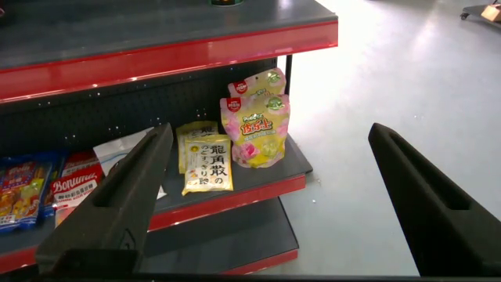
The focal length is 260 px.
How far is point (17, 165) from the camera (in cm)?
71.8
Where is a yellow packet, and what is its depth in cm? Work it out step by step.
Pixel: (207, 175)
Edges: (186, 165), (230, 163)
Apparent size = √((230 - 186)² + (165 - 163)²) = 44 px
Actual size ≈ 12.1 cm
Depth = focal length · actual size / apparent size = 260 · 12.1 / 44 = 71.5 cm
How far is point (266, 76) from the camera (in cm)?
71.3
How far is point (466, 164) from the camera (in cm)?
153.6
